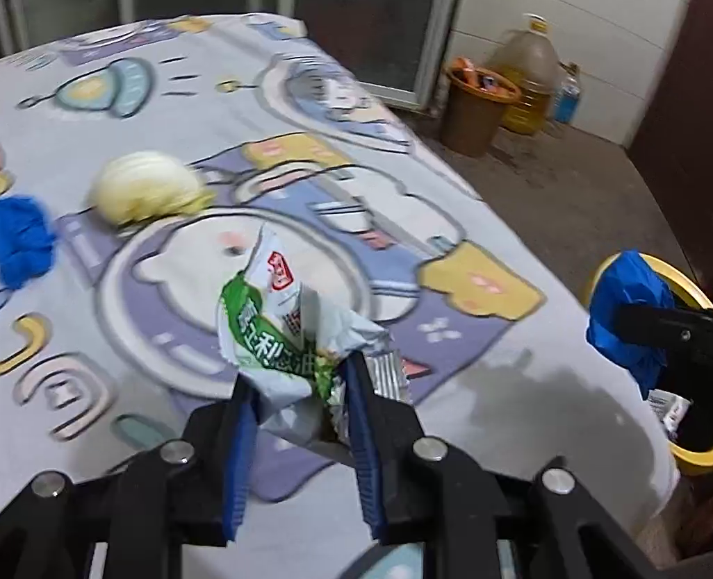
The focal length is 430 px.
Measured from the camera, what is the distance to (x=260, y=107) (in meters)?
0.397

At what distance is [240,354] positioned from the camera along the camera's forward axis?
0.114m

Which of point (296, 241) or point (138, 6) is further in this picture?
point (138, 6)

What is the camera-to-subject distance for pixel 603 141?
1.851 meters

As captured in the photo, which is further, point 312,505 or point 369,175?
point 369,175

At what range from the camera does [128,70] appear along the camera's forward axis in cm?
42.1

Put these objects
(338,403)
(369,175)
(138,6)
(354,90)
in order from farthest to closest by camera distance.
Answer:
(138,6)
(354,90)
(369,175)
(338,403)

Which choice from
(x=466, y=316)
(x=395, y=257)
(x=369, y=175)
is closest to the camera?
(x=466, y=316)

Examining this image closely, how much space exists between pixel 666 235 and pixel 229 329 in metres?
1.883

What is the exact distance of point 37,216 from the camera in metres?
0.237

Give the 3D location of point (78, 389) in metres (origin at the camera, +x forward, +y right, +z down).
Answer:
(0.190, -0.148, 0.057)

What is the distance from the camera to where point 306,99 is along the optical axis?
41.9 cm

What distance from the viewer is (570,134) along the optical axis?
70.66 inches

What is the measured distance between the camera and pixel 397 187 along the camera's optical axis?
0.350 m

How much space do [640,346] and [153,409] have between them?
245 millimetres

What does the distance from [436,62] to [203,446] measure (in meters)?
1.369

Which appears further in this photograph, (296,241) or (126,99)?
(126,99)

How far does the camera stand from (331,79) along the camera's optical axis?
46.0 centimetres

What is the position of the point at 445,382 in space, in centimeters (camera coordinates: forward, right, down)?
(23.8, 5.1, 5.3)

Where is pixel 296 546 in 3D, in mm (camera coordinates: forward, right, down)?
(167, -23, 116)

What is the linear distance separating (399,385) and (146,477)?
6.7 cm

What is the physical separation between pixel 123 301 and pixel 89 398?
6.8 centimetres

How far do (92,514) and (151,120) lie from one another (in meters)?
0.396
